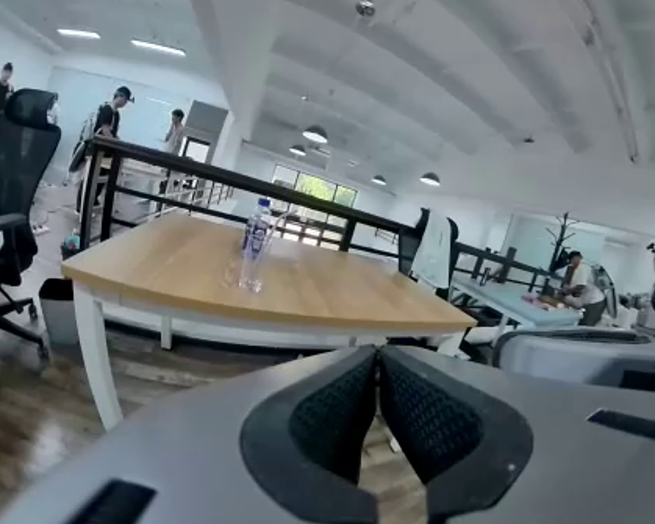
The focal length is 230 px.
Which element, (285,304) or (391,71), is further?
(391,71)

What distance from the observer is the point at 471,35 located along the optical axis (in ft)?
6.461

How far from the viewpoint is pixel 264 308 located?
0.542 m

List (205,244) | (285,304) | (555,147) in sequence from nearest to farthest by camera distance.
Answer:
(285,304) → (205,244) → (555,147)

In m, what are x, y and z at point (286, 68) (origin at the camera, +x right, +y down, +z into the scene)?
(-1.066, -4.128, 4.208)

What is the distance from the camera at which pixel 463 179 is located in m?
5.553

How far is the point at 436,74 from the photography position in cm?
307.2

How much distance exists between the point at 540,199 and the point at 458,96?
123.87 inches

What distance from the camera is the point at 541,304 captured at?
4.819ft

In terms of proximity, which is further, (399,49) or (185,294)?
(399,49)

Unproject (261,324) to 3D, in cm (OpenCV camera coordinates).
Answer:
(-15.3, 14.4, 54.9)

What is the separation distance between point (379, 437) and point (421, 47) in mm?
4759

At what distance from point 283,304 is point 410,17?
3.991 m

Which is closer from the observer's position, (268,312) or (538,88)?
(268,312)

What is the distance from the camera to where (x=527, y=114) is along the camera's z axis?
9.536 feet

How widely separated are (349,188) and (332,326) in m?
7.037

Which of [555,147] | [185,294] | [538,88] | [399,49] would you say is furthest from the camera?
[555,147]

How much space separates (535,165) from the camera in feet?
12.763

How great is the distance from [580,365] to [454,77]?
4864 mm

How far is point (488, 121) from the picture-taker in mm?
3624

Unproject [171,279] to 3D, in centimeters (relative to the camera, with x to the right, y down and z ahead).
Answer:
(-36.7, 4.5, 52.9)

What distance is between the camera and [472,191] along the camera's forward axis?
17.630ft

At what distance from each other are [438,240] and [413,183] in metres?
6.192
